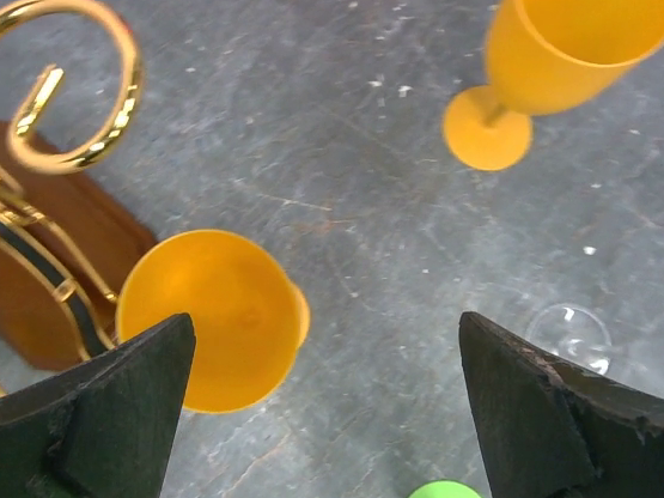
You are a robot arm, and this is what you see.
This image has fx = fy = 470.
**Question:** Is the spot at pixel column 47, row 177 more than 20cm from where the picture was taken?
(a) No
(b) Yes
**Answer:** (b) Yes

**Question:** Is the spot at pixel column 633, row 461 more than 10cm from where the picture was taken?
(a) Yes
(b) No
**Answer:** (b) No

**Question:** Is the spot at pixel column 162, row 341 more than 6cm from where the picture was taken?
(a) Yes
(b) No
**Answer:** (a) Yes

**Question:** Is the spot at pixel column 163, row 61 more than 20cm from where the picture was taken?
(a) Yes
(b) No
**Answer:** (a) Yes

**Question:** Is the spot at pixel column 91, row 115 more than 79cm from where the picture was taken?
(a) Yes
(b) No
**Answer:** (b) No

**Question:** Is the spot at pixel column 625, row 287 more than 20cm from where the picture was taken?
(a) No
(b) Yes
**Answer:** (b) Yes

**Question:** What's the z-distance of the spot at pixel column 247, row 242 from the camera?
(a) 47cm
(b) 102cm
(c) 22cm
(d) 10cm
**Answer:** (c) 22cm

